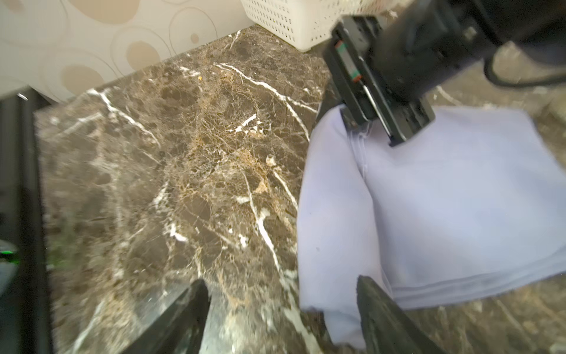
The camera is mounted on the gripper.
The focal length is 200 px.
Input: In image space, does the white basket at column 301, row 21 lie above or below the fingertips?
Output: Above
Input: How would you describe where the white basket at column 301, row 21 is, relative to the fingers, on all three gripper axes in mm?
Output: Right 28 mm / up 150 mm / forward 310 mm
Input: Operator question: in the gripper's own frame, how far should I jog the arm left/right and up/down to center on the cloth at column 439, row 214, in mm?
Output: Right 148 mm / down 26 mm
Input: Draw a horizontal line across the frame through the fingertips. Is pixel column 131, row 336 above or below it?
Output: Below
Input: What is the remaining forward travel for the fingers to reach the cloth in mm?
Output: 91 mm
